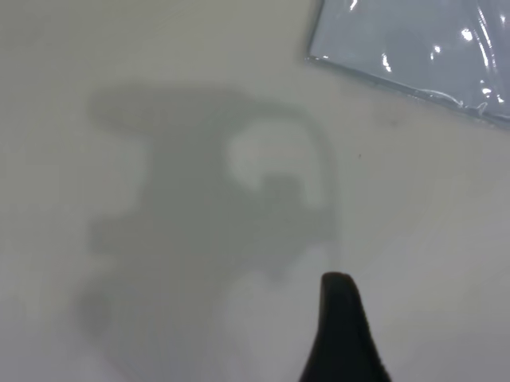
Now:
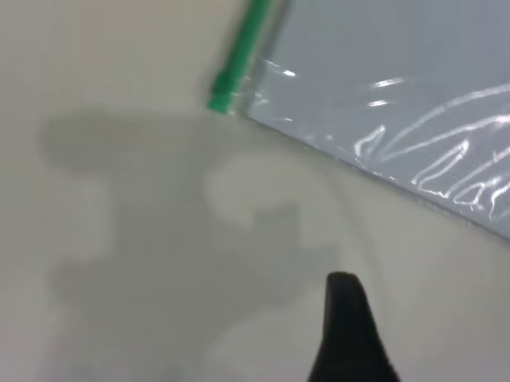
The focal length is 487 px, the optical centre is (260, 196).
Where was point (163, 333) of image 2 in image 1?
[168, 285]
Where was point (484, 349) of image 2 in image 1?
out of view
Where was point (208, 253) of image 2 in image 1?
[228, 237]
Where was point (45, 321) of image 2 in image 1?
[85, 236]
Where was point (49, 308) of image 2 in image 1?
[92, 227]
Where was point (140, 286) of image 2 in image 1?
[167, 239]
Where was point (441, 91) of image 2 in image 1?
[462, 186]
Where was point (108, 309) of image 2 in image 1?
[135, 248]
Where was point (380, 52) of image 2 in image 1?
[426, 136]
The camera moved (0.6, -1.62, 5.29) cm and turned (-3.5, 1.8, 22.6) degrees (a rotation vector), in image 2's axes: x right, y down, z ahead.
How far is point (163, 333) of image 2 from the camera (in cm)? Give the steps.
In image 1: (168, 285)
Lens distortion: small
Corrected for the turn = (168, 285) rotated by (3.5, -1.8, -22.6) degrees = (189, 287)
Disparity in y = 287 - 333 = -46 px
Pixels from centre = 287 - 196 = 91 px
Depth = (focal length × move down - pixels from centre × move ahead) / disparity = (487 × (-1.62) - 91 × 5.29) / (-46) = (-788.94 - 481.39) / (-46) = -1270.33 / (-46) = 27.6 cm
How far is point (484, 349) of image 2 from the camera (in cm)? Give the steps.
In image 1: out of view, so can't triangulate
Depth ≈ 31.9 cm
